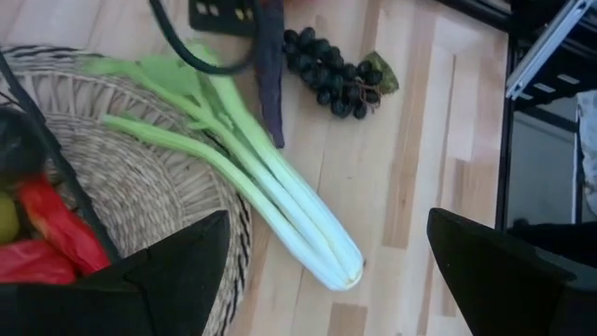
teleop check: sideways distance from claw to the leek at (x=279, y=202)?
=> Left 3.3cm.
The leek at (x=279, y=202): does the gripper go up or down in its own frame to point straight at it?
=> Down.
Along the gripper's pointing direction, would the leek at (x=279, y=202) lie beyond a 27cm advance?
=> No.
